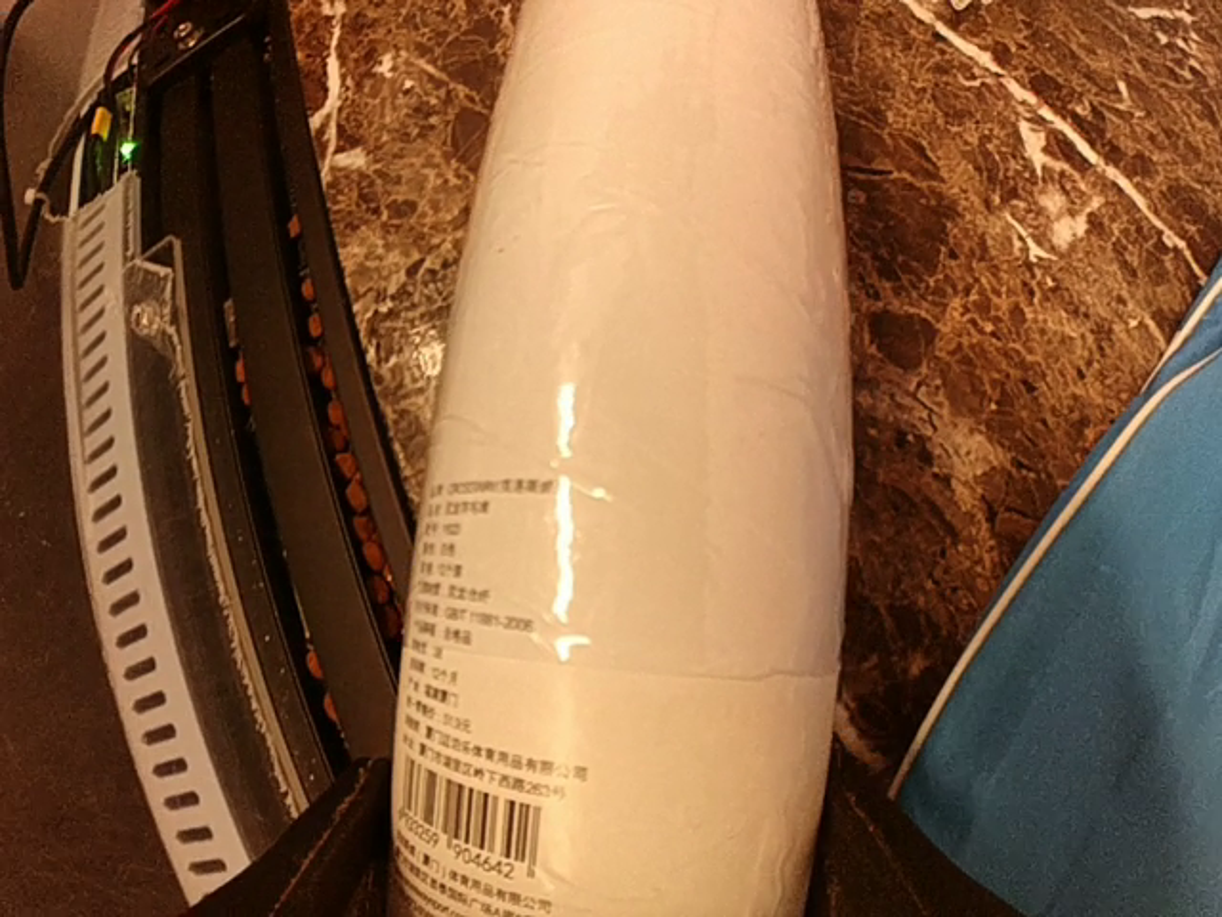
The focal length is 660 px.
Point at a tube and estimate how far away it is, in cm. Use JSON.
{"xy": [621, 648], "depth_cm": 6.7}
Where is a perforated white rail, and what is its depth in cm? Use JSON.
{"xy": [176, 768], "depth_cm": 15.8}
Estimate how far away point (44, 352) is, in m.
0.198
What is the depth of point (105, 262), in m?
0.197
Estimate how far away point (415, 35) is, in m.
0.191
